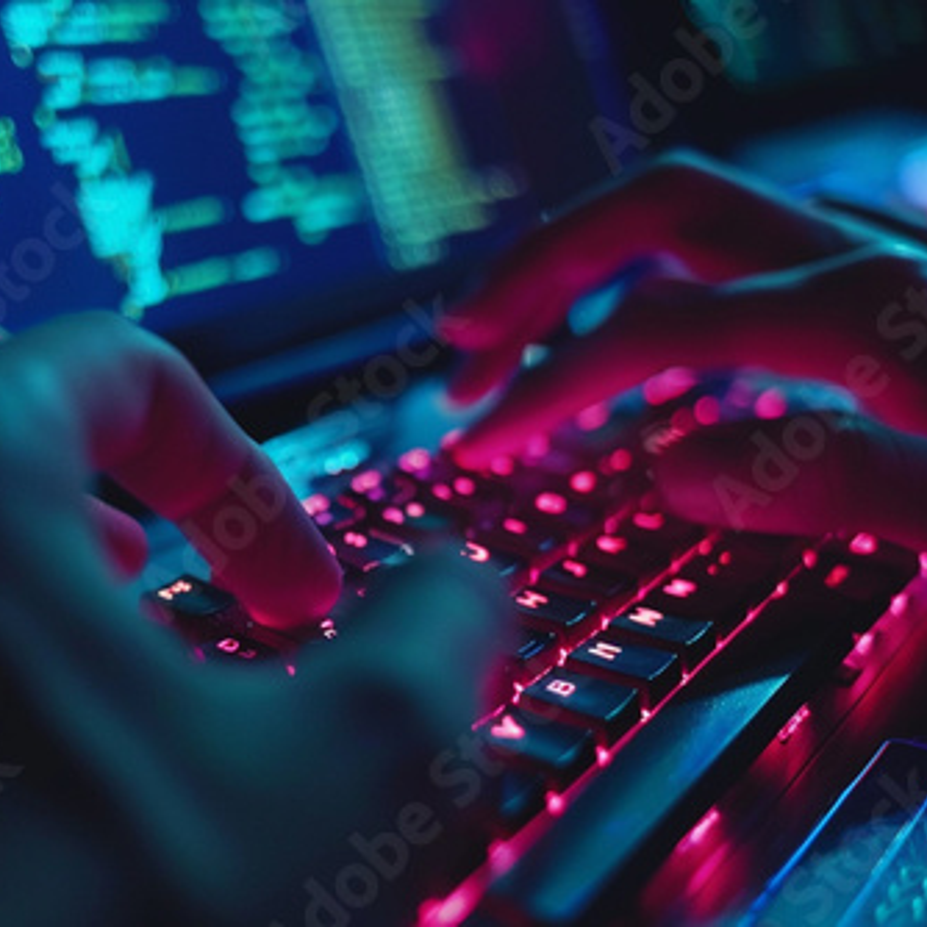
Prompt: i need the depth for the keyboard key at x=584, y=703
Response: ~202 millimeters

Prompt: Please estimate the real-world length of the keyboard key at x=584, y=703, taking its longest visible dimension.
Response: ~15 millimeters

